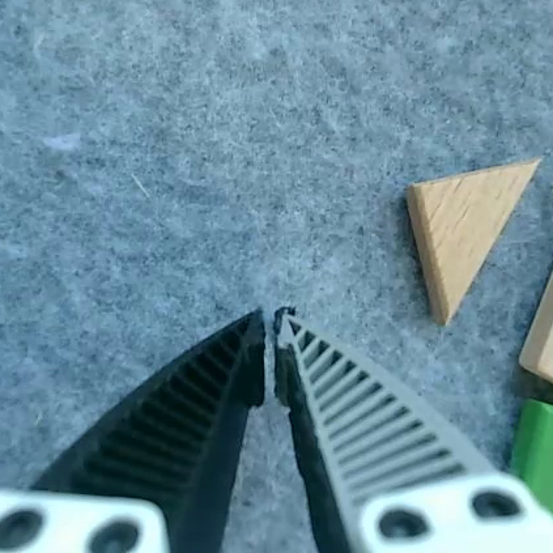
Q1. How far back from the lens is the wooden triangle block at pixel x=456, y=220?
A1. 14 cm

